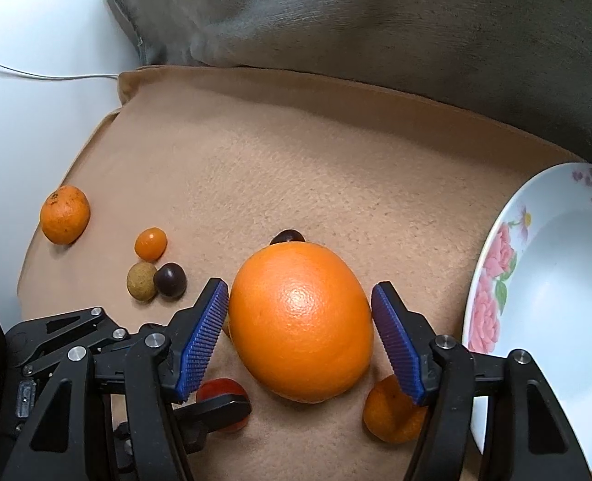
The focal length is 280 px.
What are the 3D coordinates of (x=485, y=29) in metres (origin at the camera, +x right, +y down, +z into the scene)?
(0.092, -0.098, 0.083)

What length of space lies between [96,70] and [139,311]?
35.1 cm

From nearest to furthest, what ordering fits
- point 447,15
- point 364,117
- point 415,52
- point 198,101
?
point 447,15
point 415,52
point 364,117
point 198,101

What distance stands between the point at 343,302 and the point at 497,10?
0.496 ft

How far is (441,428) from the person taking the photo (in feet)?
0.155

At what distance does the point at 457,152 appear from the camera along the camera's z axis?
0.151m

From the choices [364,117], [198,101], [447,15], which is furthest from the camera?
[198,101]

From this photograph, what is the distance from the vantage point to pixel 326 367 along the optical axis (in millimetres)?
100

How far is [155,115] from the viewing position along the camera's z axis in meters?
0.288

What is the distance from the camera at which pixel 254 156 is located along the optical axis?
0.209 meters

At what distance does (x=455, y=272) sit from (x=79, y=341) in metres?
0.204

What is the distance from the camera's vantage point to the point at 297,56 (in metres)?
0.177

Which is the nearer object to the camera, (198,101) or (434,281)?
(434,281)

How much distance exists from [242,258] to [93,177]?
275 millimetres

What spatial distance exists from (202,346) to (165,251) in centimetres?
14.2

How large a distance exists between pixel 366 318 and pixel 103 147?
39.5cm

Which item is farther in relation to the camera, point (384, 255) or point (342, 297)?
point (384, 255)

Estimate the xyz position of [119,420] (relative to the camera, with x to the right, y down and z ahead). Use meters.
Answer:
(-0.143, 0.153, 0.164)

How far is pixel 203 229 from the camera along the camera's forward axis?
202 mm

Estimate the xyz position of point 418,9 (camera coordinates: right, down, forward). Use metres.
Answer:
(0.061, -0.112, 0.094)

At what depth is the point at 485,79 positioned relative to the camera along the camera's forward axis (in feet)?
0.364

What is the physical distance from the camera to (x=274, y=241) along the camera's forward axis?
0.523 feet
